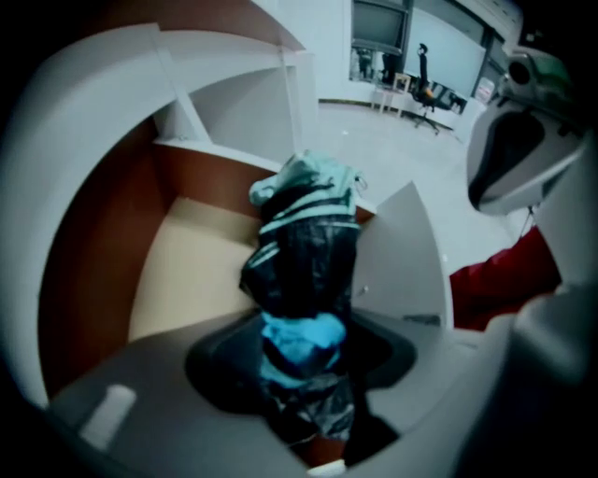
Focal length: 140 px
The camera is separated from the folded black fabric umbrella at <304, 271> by 71 millimetres.
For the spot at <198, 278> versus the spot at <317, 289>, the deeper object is the spot at <198, 278>.
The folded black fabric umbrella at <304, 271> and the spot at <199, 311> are 149 millimetres apart.
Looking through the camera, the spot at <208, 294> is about 143 millimetres away.
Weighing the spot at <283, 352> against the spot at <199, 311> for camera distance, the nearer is the spot at <283, 352>.
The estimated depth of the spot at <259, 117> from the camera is 465 millimetres.
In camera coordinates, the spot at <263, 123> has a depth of 492 millimetres.
